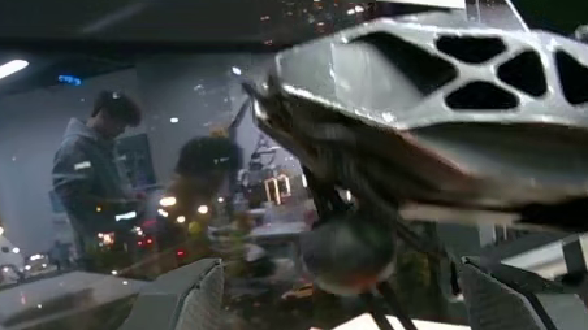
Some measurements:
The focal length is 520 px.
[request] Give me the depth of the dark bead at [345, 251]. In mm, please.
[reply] 94 millimeters
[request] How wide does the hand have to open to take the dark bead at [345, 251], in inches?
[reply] 0.7 inches
